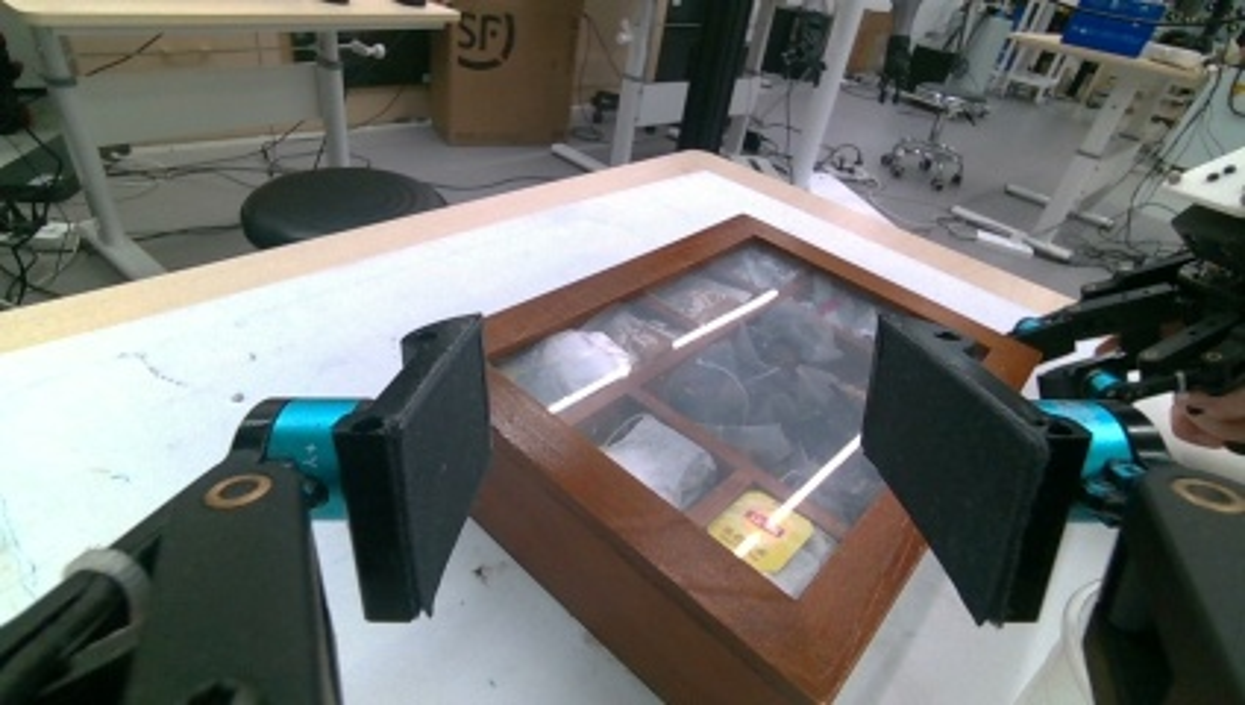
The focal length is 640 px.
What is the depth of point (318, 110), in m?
1.780
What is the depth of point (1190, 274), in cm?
32.9
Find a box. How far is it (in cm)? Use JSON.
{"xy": [679, 368], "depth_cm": 29.3}
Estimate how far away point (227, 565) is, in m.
0.055
